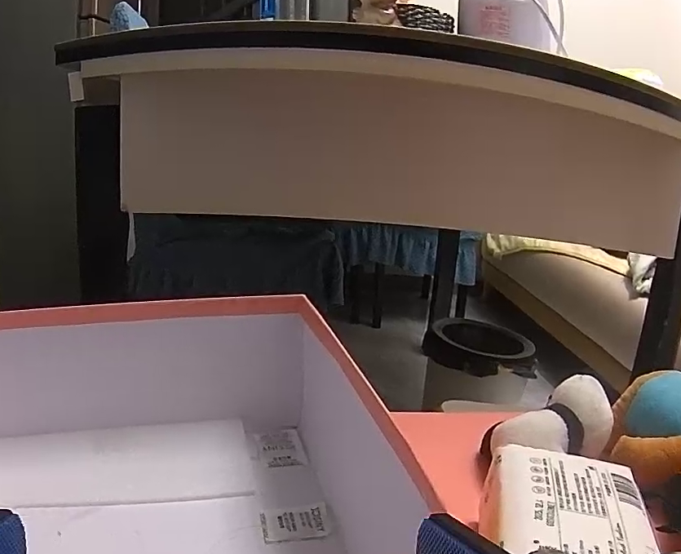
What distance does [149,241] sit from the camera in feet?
3.997

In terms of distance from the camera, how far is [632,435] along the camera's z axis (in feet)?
1.356

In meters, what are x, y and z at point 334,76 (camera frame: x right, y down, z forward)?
(0.000, -0.199, 0.585)

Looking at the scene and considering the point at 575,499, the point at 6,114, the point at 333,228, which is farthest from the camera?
the point at 6,114

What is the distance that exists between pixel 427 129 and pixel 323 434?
0.345 m

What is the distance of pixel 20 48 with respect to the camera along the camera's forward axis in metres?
1.594

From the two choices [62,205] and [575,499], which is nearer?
[575,499]

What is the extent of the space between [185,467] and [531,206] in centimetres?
46.3

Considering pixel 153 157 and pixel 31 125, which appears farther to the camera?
pixel 31 125

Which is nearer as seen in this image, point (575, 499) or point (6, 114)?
point (575, 499)

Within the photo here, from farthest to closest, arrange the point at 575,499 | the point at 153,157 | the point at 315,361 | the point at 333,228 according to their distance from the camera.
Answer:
1. the point at 333,228
2. the point at 153,157
3. the point at 315,361
4. the point at 575,499

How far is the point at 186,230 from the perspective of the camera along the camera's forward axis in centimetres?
125.3

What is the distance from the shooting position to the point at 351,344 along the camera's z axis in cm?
187.5

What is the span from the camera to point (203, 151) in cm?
60.4

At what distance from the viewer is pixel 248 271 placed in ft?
4.043

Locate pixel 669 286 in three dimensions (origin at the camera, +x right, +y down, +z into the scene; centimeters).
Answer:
(44.0, -0.3, 73.0)

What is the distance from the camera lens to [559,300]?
175.5 cm

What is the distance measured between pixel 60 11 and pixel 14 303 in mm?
960

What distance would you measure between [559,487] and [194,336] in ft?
0.938

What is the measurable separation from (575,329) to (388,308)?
0.706 metres

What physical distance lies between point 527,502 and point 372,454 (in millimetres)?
85

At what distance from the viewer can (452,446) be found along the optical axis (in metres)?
0.429

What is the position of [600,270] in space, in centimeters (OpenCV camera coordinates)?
(71.6, -3.9, 156.9)
